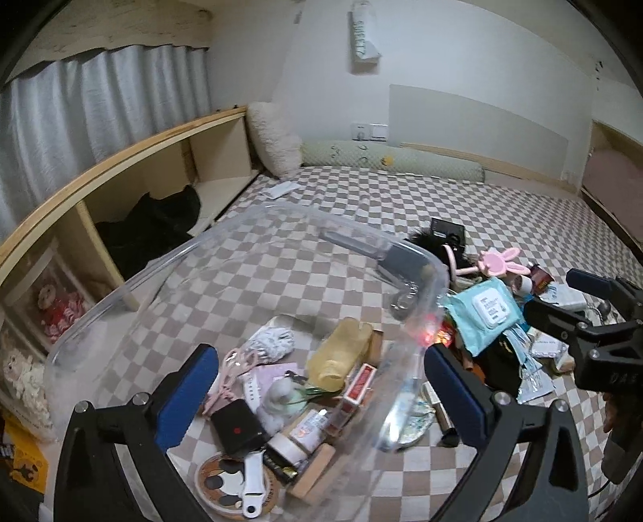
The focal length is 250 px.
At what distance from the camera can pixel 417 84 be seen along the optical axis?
0.810 m

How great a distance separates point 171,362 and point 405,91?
1284 millimetres

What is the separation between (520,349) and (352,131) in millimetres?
1111

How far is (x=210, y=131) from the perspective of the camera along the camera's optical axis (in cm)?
76.6

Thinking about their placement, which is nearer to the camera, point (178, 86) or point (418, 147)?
point (178, 86)

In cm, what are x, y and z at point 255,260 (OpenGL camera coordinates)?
(-14.6, 3.3, -55.3)

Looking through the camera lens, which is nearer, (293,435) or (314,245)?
(293,435)

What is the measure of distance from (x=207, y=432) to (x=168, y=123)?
104.4 cm

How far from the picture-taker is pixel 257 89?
0.921 metres

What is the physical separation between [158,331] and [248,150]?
0.732 m

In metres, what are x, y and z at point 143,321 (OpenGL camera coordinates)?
(-0.350, -0.093, -0.397)

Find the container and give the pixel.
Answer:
[241, 257]

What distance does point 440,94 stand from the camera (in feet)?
2.674

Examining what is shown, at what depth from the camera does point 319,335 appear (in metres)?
0.421

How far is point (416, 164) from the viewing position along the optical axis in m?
0.964

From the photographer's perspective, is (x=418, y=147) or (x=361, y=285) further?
(x=418, y=147)

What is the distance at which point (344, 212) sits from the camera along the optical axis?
0.730m

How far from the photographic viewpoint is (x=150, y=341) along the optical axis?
367mm
